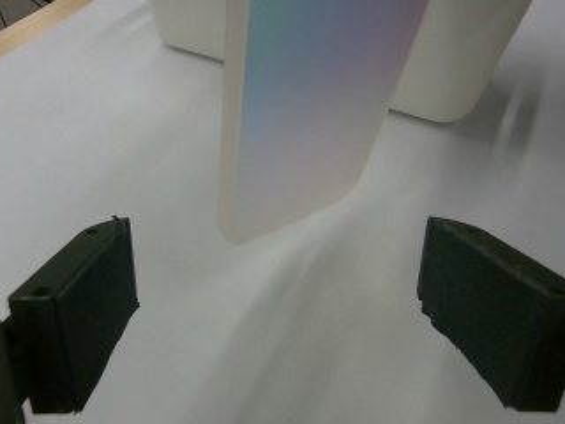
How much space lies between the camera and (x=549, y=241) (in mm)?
214

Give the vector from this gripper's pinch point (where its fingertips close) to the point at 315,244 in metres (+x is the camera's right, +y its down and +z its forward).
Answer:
(0.018, 0.010, 0.098)

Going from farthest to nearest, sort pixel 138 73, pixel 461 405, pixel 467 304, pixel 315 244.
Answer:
pixel 138 73, pixel 315 244, pixel 461 405, pixel 467 304

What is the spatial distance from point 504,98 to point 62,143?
31.9cm

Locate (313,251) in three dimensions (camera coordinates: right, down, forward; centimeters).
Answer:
(1.6, 2.1, 20.9)

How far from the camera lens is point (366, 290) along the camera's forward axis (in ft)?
0.642

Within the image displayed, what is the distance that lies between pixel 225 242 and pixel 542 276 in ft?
0.535

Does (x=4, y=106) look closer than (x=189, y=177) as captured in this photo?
No

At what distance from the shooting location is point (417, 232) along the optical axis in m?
0.218

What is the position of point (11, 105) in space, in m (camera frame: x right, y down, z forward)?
(-0.220, -0.087, 0.291)

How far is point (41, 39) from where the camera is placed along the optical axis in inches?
14.01

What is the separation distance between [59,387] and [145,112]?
25.9 cm

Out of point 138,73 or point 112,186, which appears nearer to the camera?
point 112,186

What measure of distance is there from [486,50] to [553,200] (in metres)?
0.093

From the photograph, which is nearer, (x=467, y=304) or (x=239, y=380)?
(x=467, y=304)

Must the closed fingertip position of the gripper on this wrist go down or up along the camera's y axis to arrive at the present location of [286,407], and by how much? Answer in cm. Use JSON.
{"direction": "down", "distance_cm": 7.5}

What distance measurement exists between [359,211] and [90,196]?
16.5cm

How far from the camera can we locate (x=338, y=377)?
0.557 ft

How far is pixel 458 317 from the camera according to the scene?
82 mm

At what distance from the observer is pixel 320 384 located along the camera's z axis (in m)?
0.168

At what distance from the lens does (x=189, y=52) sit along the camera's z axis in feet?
1.099

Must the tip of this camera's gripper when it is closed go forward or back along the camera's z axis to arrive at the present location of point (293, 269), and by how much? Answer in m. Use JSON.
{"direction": "forward", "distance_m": 0.089}

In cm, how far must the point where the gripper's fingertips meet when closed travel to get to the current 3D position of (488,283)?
5.6

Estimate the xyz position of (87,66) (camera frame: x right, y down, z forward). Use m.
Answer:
(-0.174, -0.130, 0.325)

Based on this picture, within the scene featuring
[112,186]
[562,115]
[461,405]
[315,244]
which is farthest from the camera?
[562,115]

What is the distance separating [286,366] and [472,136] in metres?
0.193

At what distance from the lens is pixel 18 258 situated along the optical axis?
20.3 centimetres
